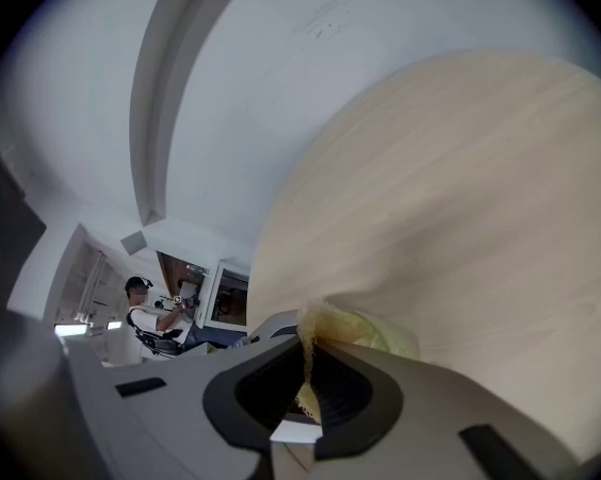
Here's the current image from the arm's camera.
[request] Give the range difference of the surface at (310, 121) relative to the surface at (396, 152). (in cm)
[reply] 32.4
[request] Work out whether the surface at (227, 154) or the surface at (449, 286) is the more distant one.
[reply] surface at (227, 154)
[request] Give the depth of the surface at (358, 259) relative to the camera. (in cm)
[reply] 22.6
